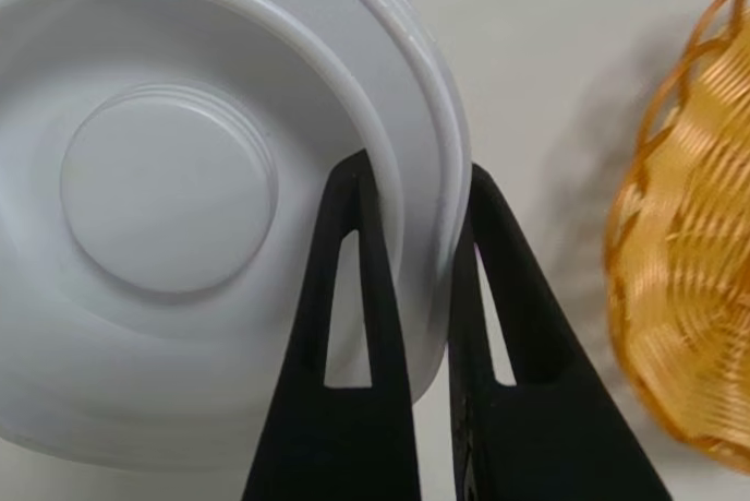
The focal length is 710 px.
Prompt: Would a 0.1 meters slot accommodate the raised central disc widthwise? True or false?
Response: true

